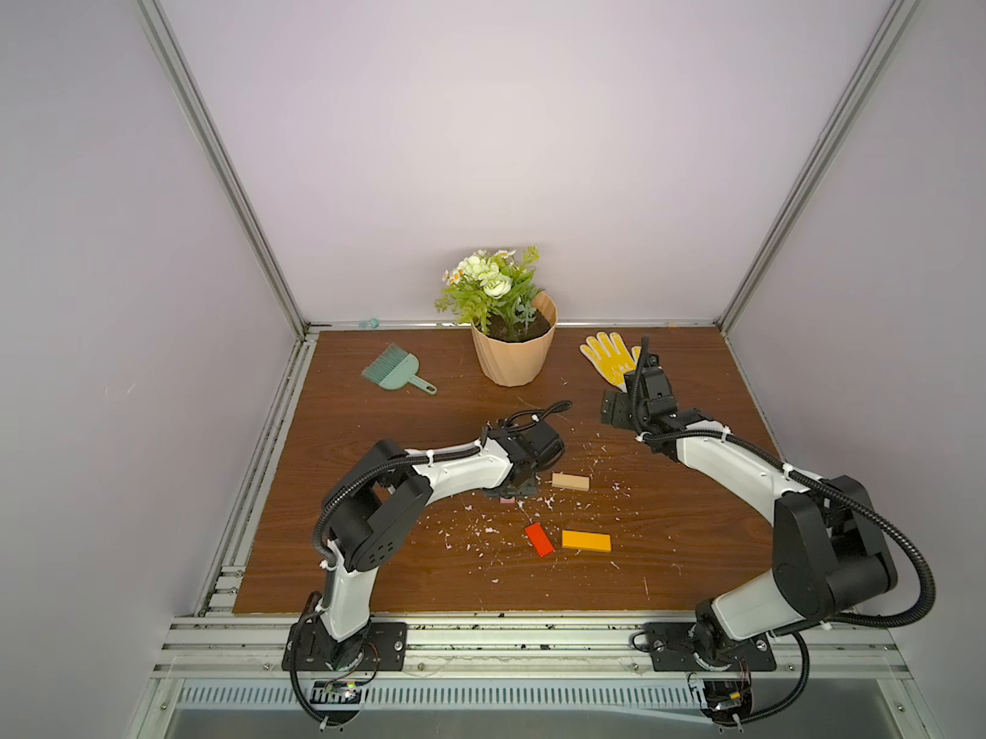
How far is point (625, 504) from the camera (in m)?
0.91
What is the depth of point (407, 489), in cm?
49.6
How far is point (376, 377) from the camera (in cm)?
111.9
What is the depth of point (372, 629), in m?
0.76
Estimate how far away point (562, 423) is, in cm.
104.2
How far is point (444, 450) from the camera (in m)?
0.59
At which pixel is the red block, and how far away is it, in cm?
(539, 538), 86.1 cm
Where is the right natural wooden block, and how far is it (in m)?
(574, 481), 0.932 m
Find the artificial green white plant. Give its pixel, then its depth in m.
(501, 298), 0.876 m
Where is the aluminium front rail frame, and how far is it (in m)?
(442, 649), 0.766 m
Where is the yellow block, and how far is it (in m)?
(583, 539), 0.857 m
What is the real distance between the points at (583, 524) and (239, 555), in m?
0.68
